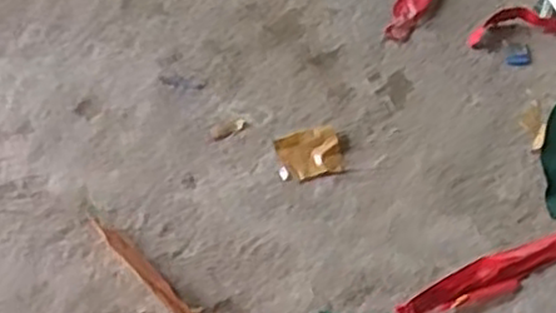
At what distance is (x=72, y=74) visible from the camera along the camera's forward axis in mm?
668

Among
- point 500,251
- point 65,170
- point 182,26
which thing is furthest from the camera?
point 182,26

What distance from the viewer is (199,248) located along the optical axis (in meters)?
0.579

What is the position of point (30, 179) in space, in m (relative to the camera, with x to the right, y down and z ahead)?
(-0.187, 0.018, 0.617)

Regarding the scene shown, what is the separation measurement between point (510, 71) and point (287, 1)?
7.93 inches

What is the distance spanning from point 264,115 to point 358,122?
0.076 m

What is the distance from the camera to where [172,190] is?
603 mm

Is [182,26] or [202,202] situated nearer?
[202,202]

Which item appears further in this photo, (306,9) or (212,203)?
(306,9)

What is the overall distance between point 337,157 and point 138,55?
194 millimetres

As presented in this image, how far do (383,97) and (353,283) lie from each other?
161mm

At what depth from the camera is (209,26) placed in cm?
67.7

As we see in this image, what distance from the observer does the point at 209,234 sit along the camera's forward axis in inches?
22.96

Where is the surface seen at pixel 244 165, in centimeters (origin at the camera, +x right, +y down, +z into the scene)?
(-2.5, 0.7, 60.8)

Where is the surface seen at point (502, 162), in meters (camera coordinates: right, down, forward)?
(0.176, 0.004, 0.592)

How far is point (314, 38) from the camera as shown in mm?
660

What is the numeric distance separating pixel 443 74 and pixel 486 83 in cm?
3.6

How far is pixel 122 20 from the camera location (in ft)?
2.263

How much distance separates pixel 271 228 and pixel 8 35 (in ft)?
0.962

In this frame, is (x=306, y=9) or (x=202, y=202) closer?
(x=202, y=202)

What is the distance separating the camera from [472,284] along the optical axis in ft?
1.767

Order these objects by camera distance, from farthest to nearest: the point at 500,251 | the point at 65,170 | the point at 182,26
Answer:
the point at 182,26, the point at 65,170, the point at 500,251

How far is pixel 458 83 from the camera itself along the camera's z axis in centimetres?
62.5
